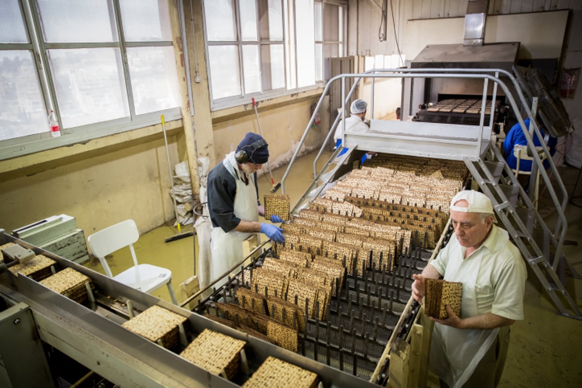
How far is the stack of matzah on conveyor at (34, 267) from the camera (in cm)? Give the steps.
Edge pixels: (8, 269), (55, 261)
Real size: about 25.1 cm
Apparent size = sqrt((55 - 8)^2 + (269 - 261)^2) = 48 px
Focal length: about 370 px
Depth = focal length * real size / apparent size = 370 * 25.1 / 48 = 193.5 cm
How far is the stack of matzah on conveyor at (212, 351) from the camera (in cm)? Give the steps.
Edge pixels: (181, 352), (237, 371)
Real size: about 23.0 cm
Apparent size = sqrt((237 - 181)^2 + (371 - 352)^2) = 59 px
Depth = focal length * real size / apparent size = 370 * 23.0 / 59 = 144.2 cm
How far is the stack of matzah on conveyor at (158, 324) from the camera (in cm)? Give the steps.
Edge pixels: (124, 322), (176, 345)
Real size: about 23.6 cm
Apparent size = sqrt((176 - 124)^2 + (345 - 322)^2) = 57 px
Depth = focal length * real size / apparent size = 370 * 23.6 / 57 = 153.2 cm
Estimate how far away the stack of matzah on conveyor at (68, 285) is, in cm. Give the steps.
Edge pixels: (42, 279), (86, 299)
Real size: about 23.4 cm
Apparent size = sqrt((86 - 42)^2 + (299 - 279)^2) = 48 px
Depth = focal length * real size / apparent size = 370 * 23.4 / 48 = 180.4 cm
